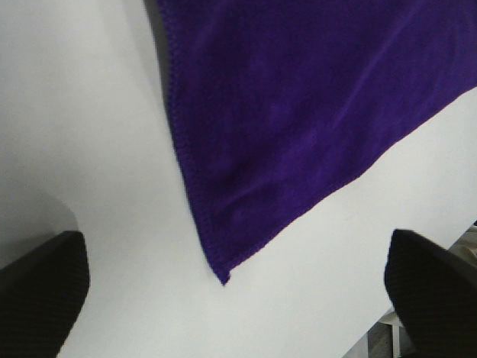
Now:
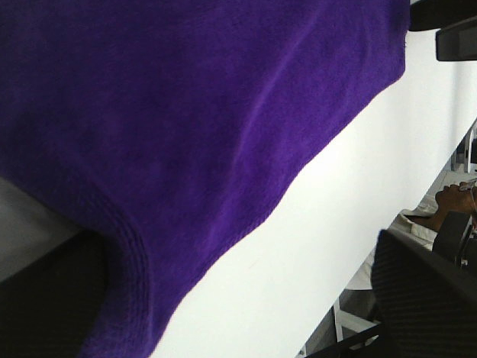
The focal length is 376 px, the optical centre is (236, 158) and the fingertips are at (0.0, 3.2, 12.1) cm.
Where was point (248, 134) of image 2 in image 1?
[352, 100]
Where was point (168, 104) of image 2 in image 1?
[300, 62]
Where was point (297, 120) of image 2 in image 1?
[392, 99]
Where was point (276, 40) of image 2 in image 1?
[380, 26]
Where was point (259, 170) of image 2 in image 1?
[359, 133]
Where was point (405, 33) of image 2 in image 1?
out of view
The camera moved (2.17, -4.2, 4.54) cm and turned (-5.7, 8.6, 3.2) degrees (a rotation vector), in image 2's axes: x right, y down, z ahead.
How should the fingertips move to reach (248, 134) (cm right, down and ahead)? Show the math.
In image 1: (352, 100)
Lens distortion: small
Without the rotation = (352, 100) rotated by (5.7, -8.6, -3.2) degrees = (290, 59)
Shift in y = 59 - 134 = -75 px
Pixels from centre = 59 - 158 = -99 px
Depth = (focal length * move down - pixels from centre * move ahead) / shift = (376 * (-4.2) - (-99) * 4.54) / (-75) = (-1579.2 - (-449.46)) / (-75) = -1129.74 / (-75) = 15.1 cm
Right of the camera = (x - centre x) * depth / focal length = (248 - 236) * 15.1 / 376 = 0.5 cm
Down from the camera = (y - centre y) * depth / focal length = (134 - 158) * 15.1 / 376 = -1.0 cm
From the fingertips = (right, down, depth) - fingertips = (0.5, -1.0, 15.1) - (0.0, 3.2, 12.1) = (0.5, -4.2, 3.0) cm
Between the fingers? no
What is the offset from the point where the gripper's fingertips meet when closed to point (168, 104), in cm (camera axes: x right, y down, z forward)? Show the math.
In image 1: (300, 62)
Lens distortion: small
Without the rotation = (300, 62) rotated by (5.7, -8.6, -3.2) degrees = (237, 21)
Shift in y = 21 - 104 = -83 px
Pixels from centre = 21 - 158 = -137 px
Depth = (focal length * move down - pixels from centre * move ahead) / shift = (376 * (-4.2) - (-137) * 4.54) / (-83) = (-1579.2 - (-621.98)) / (-83) = -957.22 / (-83) = 11.5 cm
Right of the camera = (x - centre x) * depth / focal length = (168 - 236) * 11.5 / 376 = -2.1 cm
Down from the camera = (y - centre y) * depth / focal length = (104 - 158) * 11.5 / 376 = -1.7 cm
From the fingertips = (right, down, depth) - fingertips = (-2.1, -1.7, 11.5) - (0.0, 3.2, 12.1) = (-2.1, -4.9, -0.6) cm
Between the fingers? no
